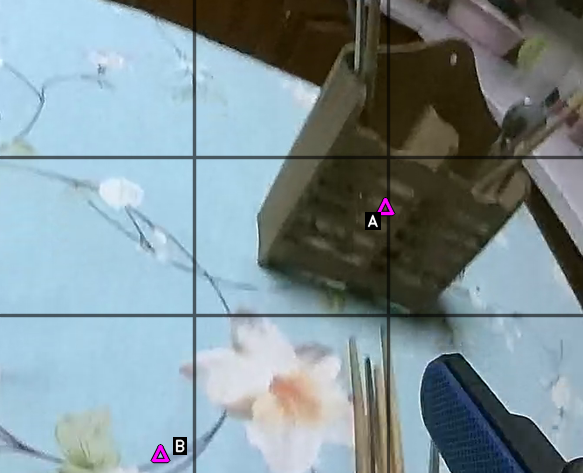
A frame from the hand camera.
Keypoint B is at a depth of 23.0 cm.
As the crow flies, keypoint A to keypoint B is 20.4 cm.
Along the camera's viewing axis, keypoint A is 34.4 cm out.
